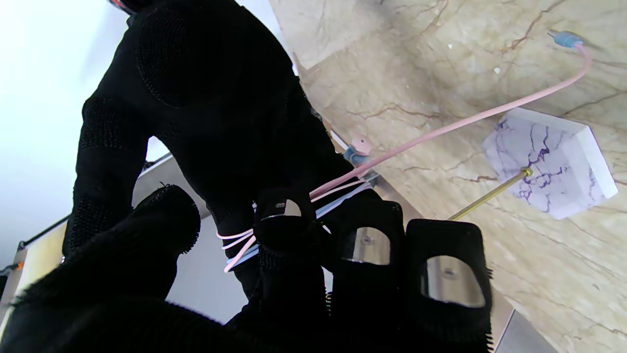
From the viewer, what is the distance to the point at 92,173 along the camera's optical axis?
10.7 cm

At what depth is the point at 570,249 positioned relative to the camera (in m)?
0.24

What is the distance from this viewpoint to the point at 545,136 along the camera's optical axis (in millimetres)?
190

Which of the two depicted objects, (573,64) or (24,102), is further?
(24,102)

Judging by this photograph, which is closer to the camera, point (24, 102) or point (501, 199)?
point (501, 199)

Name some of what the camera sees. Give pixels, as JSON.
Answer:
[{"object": "free strand", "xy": [440, 130]}]

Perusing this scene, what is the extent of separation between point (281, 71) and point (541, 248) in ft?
1.04

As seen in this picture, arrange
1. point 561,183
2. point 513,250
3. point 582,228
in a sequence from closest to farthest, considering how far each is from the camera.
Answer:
point 561,183, point 582,228, point 513,250

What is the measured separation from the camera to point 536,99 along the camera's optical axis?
0.20 m

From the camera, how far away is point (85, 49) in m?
1.26

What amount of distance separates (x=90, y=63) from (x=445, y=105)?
1.66 meters

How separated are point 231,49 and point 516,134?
21.9 centimetres

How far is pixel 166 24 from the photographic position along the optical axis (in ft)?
0.40

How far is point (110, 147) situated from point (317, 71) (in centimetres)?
59.0

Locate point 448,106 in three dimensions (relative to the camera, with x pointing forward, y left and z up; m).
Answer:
(0.288, -0.153, 0.086)

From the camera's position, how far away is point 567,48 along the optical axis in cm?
16.1

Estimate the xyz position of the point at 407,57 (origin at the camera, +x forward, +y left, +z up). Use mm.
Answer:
(306, -117, 147)

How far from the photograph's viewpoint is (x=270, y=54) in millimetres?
151
